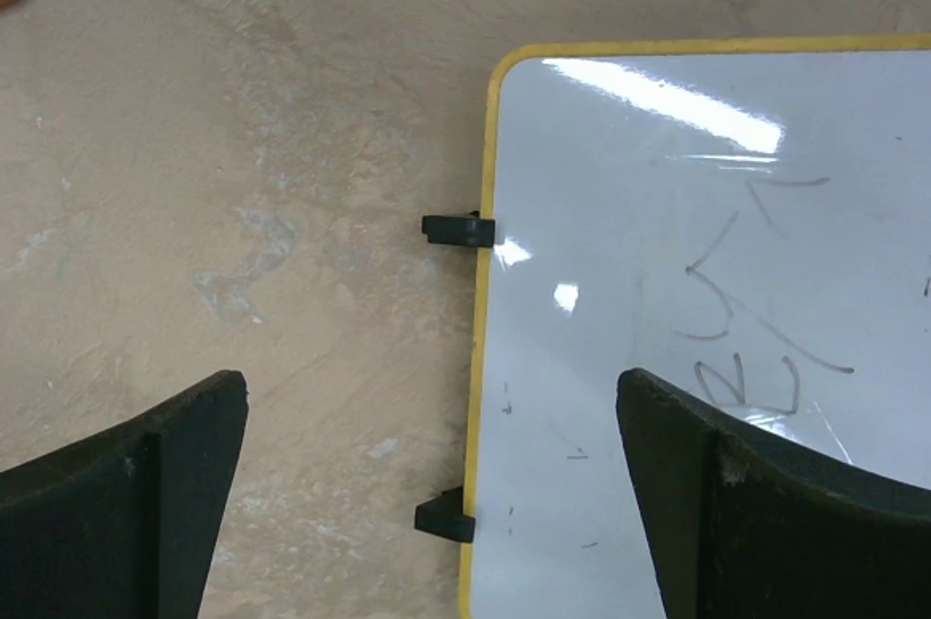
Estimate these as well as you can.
[request] How far forward along the approach axis does the whiteboard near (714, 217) sit relative to the gripper's fingertips (millimeters)? Answer in JSON.
[reply] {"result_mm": 116}
[request] The whiteboard is on the left or the right of the end effector? Answer in JSON.
[reply] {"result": "right"}
